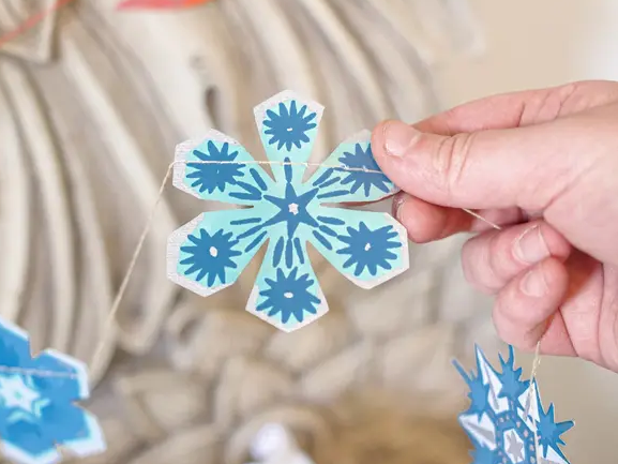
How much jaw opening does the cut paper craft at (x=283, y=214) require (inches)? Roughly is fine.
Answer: approx. 3 in
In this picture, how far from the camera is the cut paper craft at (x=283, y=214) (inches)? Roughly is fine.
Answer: approx. 14 in
